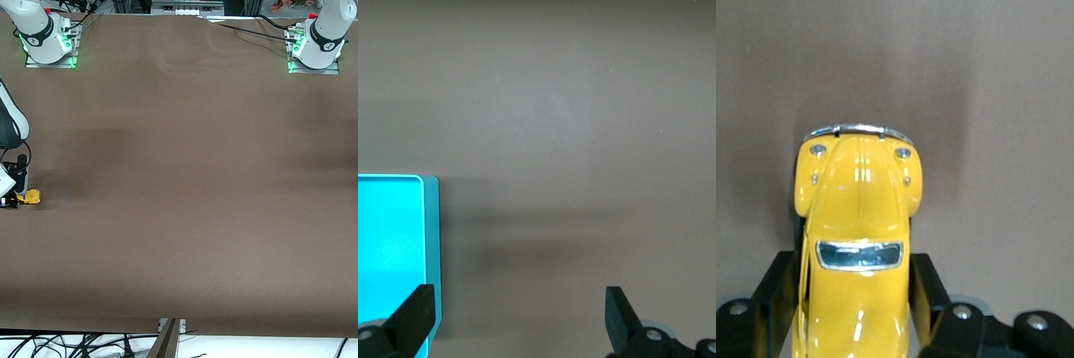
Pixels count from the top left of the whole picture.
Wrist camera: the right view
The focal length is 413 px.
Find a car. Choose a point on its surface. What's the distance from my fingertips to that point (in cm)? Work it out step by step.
Where the fingertips would meet: at (857, 275), depth ≈ 16.4 cm
Car: at (856, 252), depth ≈ 13.7 cm
Forward = object depth − fingertip depth = 13.7 − 16.4 = -2.7 cm
Right of the fingertips ≈ 0.2 cm
Down from the fingertips ≈ -1.8 cm
Distance = √(forward² + right² + down²) = √((-2.7)² + 0.2² + (-1.8)²) = 3.3 cm
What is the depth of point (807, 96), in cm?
15.0
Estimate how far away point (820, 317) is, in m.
0.136
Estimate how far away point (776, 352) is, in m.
0.127
